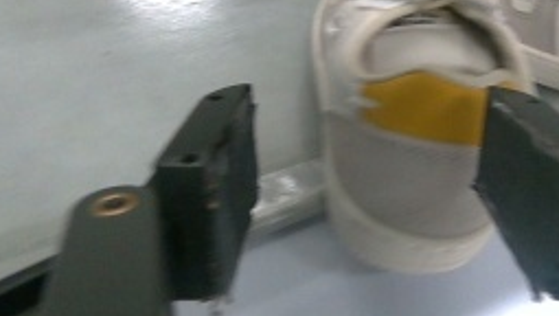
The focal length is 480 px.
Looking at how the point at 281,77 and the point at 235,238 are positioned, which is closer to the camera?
the point at 235,238

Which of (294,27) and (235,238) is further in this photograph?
(294,27)

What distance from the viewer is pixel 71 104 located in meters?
0.204

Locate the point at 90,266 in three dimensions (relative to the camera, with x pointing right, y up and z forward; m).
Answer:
(-0.024, -0.014, 0.065)

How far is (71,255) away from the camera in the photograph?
2.67 inches

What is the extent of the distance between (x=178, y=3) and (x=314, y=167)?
11.6 cm

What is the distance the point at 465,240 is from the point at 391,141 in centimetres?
4.0

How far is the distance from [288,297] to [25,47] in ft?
0.518

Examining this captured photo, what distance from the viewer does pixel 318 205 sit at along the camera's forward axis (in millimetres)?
185

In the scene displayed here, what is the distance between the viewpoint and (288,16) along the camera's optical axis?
242 mm

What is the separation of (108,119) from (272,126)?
0.066 metres

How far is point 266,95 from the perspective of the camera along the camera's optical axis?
21.3 centimetres

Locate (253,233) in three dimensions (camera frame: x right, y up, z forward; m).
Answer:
(-0.009, -0.027, 0.178)

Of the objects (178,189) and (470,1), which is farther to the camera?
(470,1)

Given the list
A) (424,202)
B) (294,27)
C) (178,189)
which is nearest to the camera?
(178,189)

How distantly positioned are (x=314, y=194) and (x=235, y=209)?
0.094m

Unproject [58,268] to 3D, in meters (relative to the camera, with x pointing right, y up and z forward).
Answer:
(-0.028, -0.014, 0.066)

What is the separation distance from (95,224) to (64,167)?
0.127 m

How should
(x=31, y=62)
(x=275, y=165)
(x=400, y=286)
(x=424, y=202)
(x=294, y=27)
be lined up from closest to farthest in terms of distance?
(x=424, y=202) → (x=400, y=286) → (x=275, y=165) → (x=31, y=62) → (x=294, y=27)

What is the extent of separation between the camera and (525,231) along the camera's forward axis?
0.085m

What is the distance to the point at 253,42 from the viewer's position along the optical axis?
0.231m

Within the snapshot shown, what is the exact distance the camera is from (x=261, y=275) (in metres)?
0.170

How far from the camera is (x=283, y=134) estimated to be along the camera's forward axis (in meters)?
0.202
